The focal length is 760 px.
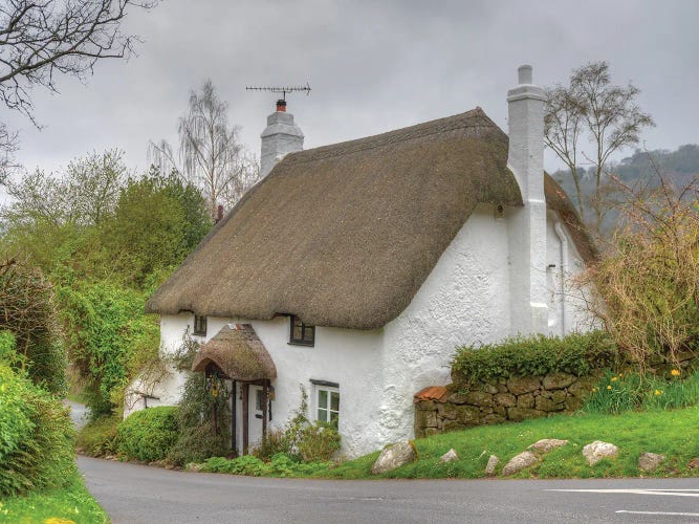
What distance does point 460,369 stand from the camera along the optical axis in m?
15.3

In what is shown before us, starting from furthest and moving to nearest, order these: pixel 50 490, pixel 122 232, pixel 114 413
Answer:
pixel 122 232 > pixel 114 413 > pixel 50 490

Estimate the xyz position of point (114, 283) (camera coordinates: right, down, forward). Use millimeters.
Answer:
(-8716, 797, 28308)

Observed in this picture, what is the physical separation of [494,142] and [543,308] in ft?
13.2

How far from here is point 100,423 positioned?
25.9 m

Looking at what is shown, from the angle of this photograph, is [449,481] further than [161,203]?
No

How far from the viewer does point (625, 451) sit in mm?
10856

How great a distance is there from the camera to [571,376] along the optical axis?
14410mm

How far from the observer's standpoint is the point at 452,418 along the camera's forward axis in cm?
1526

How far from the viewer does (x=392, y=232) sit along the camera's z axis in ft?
53.5

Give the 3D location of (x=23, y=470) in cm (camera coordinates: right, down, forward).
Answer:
(-367, 234, 858)

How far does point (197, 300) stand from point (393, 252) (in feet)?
23.1

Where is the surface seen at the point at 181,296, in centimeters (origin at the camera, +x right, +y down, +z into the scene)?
(-469, 95, 2134)

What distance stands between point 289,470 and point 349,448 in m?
1.32

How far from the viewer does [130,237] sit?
105 feet

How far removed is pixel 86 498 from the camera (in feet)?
29.9

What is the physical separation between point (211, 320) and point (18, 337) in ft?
29.3

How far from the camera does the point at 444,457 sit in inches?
502

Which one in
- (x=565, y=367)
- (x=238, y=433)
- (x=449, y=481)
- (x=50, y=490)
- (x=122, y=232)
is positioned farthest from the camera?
(x=122, y=232)

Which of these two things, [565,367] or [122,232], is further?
[122,232]

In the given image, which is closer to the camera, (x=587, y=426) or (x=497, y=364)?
(x=587, y=426)

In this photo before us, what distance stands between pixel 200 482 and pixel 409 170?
27.7 ft

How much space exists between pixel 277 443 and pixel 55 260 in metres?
16.8
